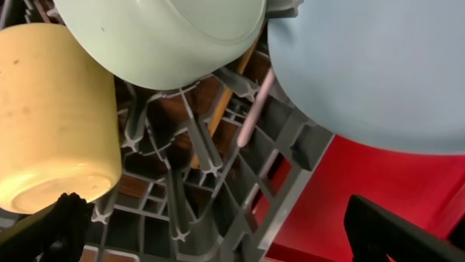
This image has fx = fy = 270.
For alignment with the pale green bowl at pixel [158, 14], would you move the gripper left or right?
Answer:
Left
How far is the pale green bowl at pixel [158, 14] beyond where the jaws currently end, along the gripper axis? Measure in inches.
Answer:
1.6 inches
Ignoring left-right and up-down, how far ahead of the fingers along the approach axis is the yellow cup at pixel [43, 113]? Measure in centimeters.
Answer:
3.7 centimeters
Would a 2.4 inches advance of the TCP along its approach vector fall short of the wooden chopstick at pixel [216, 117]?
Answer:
Yes
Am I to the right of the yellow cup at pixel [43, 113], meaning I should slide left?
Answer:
Yes
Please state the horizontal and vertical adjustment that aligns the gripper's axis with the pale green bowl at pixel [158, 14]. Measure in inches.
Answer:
Left: 0.9 inches, then up: 2.4 inches
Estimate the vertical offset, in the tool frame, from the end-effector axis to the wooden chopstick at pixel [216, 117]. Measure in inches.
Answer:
Down: 1.2 inches
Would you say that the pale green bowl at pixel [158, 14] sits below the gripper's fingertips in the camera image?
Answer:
No
